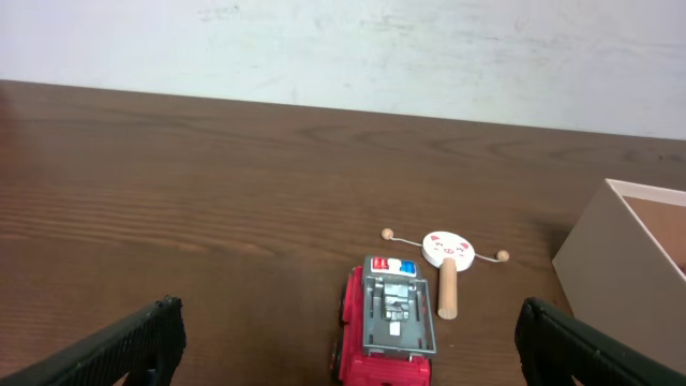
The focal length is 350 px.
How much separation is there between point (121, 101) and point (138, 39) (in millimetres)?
101

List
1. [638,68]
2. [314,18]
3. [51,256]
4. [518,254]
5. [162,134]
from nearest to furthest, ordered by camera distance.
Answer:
[51,256] < [518,254] < [162,134] < [314,18] < [638,68]

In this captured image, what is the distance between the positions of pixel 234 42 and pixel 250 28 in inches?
1.38

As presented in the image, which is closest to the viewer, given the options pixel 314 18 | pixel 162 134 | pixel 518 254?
pixel 518 254

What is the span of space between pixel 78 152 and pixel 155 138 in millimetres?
88

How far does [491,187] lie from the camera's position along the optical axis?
0.454m

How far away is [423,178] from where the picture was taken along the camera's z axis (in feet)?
1.494

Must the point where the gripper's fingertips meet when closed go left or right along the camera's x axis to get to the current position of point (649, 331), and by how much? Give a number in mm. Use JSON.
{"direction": "right", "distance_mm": 190}

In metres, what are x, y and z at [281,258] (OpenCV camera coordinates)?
(-0.060, 0.060, 0.321)

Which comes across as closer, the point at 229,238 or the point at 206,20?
the point at 229,238

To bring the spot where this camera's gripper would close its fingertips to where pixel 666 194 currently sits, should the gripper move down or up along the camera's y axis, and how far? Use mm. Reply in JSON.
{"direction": "up", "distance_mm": 33}

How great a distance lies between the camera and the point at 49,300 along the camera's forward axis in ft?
0.870

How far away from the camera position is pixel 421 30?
532 millimetres

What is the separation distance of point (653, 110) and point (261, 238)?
706 millimetres

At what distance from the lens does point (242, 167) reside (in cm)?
43.6

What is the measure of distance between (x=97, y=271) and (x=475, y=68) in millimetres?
571

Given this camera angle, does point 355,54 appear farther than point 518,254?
Yes

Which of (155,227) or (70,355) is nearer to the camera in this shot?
(70,355)

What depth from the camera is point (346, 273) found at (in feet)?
1.033

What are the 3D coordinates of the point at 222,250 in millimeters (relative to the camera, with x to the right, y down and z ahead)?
(-115, 52, 323)

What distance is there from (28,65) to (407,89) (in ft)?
2.053

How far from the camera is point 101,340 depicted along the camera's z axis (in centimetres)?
6.8

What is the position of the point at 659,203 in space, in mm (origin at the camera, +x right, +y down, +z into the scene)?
(272, 8, 299)

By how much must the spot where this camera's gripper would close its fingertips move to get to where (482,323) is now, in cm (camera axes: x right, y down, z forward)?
(11.4, 7.3, 19.1)

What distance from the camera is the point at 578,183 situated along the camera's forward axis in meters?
0.483

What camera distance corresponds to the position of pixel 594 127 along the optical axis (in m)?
0.626

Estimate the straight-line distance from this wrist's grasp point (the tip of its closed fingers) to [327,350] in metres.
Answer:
0.181
